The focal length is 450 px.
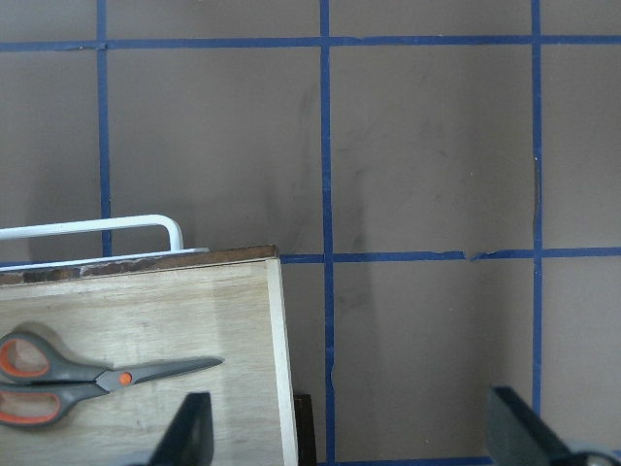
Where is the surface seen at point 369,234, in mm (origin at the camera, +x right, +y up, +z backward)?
(59, -5, -502)

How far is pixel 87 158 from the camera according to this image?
0.49 metres

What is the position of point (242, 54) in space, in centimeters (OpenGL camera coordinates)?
(-8.1, 19.2, -49.0)

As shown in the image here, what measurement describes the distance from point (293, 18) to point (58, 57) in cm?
25.8

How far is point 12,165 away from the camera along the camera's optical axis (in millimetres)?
488

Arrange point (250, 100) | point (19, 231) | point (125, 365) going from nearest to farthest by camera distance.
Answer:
point (19, 231)
point (125, 365)
point (250, 100)

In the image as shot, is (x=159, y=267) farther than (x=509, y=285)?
No

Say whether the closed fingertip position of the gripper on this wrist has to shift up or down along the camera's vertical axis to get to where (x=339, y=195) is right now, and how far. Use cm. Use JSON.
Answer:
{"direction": "up", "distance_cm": 9.9}

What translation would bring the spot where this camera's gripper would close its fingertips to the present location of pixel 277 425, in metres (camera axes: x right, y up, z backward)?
(-0.044, -0.108, -0.225)

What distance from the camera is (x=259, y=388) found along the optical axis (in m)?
0.39

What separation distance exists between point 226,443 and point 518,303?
347 millimetres

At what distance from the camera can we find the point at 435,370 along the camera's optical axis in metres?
0.51

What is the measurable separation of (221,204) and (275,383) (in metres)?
0.21

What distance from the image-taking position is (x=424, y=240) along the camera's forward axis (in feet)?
1.65

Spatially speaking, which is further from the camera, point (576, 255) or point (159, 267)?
point (576, 255)

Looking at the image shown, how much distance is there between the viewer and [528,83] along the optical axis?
1.643 feet

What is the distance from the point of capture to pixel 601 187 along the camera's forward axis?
50.8 centimetres

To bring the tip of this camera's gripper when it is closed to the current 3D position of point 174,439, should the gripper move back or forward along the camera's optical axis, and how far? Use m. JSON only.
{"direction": "back", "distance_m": 0.045}

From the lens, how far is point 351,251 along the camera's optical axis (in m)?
0.50

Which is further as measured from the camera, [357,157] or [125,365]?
[357,157]

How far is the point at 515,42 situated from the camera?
0.50m

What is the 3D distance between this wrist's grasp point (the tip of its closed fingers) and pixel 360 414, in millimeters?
382

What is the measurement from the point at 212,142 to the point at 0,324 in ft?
0.86

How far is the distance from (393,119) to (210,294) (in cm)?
27.4

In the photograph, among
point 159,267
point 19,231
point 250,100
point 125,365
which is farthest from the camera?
point 250,100

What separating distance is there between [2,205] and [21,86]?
13.1 centimetres

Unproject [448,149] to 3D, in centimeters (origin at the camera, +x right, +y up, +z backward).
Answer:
(14.8, 9.1, -50.1)
